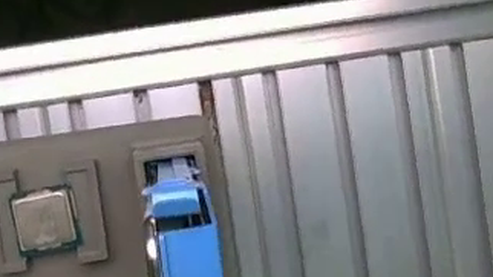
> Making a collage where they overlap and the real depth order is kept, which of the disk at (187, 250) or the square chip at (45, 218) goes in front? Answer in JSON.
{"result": "the disk"}
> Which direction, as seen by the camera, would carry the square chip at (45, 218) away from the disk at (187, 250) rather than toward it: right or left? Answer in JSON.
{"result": "left"}
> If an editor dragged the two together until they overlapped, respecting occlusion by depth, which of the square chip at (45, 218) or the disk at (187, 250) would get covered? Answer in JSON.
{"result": "the square chip"}
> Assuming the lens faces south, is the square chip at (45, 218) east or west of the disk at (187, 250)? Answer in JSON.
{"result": "east"}
